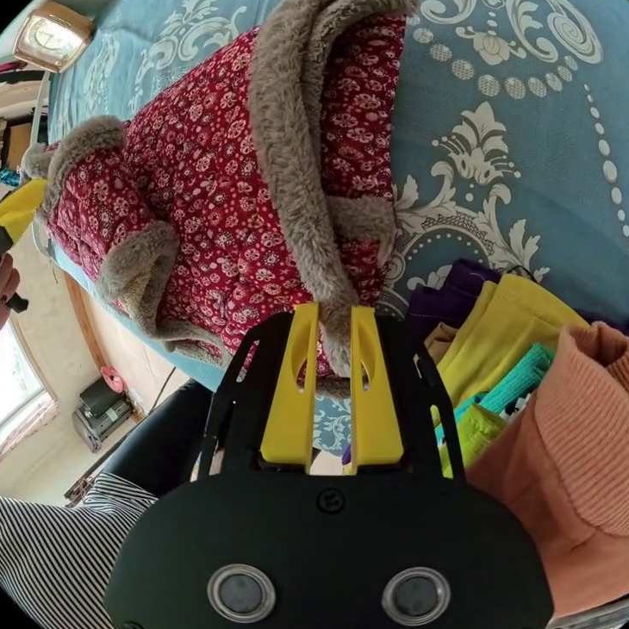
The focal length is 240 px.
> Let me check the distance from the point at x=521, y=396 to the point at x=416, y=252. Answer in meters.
Roughly 0.154 meters in a straight line.
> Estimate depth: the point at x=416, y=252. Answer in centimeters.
Roughly 21.3 centimeters.
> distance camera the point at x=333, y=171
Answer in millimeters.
It's roughly 169 millimeters from the lens.
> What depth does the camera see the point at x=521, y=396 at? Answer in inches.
4.6 inches from the camera.
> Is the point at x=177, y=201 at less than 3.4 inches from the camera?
no
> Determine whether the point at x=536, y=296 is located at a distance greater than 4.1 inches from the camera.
yes
